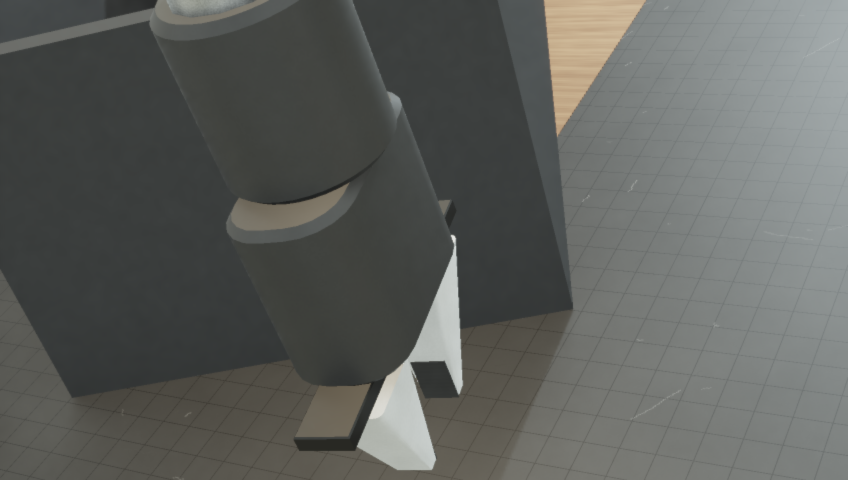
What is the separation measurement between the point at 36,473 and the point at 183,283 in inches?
5.30

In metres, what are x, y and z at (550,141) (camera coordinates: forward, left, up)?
(0.795, -0.077, 0.060)

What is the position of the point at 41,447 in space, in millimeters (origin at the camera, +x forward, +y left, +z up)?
(745, 218, -118)

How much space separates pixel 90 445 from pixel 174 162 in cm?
17.7

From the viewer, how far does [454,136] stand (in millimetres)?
659

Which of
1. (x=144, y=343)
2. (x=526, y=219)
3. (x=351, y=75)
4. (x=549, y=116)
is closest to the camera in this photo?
(x=351, y=75)

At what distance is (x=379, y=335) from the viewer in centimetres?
38.9

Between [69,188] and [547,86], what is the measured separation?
332 millimetres

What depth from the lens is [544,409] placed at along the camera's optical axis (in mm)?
666

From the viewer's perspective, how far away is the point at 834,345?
2.131 ft

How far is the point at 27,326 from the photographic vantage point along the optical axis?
84.9 cm

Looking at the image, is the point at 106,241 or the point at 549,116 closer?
the point at 106,241

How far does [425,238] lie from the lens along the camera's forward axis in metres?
0.415

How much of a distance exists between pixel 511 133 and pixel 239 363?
8.56 inches

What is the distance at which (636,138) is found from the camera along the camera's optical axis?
84.4cm

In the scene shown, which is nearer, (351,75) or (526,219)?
(351,75)

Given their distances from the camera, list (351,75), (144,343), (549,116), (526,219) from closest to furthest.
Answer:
(351,75) < (526,219) < (144,343) < (549,116)

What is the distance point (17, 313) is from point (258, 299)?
0.741 feet

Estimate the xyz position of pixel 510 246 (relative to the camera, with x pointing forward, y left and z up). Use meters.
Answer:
(0.698, -0.046, -0.003)

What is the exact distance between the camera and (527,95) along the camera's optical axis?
2.248 ft

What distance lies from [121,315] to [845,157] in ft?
1.408

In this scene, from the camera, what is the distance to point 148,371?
2.492 feet
